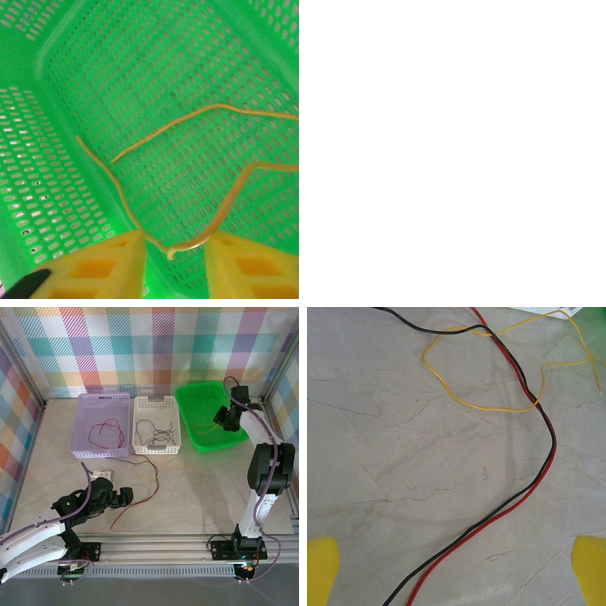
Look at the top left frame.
range to the green tray at column 55, row 187 from gripper tips: 0.152 m.
